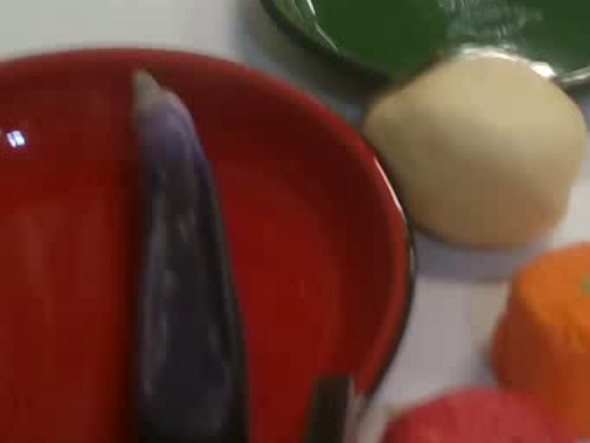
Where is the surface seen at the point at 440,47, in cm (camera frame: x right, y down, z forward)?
(7.3, -8.8, 52.2)

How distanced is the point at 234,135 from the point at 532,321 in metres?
0.171

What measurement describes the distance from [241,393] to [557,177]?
147 mm

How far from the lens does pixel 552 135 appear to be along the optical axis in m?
0.392

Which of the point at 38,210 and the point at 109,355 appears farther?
the point at 38,210

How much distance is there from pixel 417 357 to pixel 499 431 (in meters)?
0.096

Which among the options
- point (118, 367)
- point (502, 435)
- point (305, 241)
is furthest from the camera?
point (305, 241)

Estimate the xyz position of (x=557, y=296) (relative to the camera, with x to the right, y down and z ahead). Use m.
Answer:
(0.089, 0.026, 0.348)

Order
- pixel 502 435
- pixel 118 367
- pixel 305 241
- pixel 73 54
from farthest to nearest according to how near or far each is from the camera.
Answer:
pixel 73 54 > pixel 305 241 > pixel 118 367 > pixel 502 435

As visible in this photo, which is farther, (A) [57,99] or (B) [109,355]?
(A) [57,99]

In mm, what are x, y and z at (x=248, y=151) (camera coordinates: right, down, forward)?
(-20, -31, 457)

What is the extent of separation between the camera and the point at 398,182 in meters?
0.415

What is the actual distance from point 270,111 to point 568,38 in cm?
17.2

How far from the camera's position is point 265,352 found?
39.0 centimetres

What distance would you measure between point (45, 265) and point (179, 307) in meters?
0.086

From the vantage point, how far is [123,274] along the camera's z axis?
0.422m

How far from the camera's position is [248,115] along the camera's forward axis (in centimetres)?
45.8

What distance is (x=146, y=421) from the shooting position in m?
0.337

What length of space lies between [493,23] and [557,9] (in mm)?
37

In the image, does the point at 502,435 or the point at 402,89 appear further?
the point at 402,89

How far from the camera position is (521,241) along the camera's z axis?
0.414 meters

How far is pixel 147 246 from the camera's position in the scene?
1.280 ft

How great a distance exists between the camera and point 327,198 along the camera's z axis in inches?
16.95
